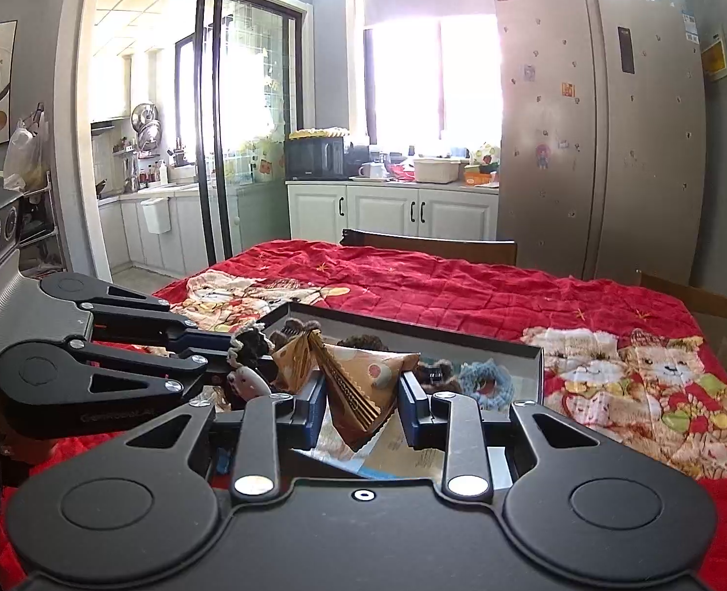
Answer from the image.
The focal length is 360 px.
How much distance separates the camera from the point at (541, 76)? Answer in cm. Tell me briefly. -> Approximately 110.5 centimeters.
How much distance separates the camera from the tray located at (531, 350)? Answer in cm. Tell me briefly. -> Approximately 35.2 centimeters.
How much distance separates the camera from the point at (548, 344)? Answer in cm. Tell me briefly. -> Approximately 42.0 centimeters.
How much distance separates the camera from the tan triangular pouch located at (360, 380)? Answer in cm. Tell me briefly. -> Approximately 13.3 centimeters.
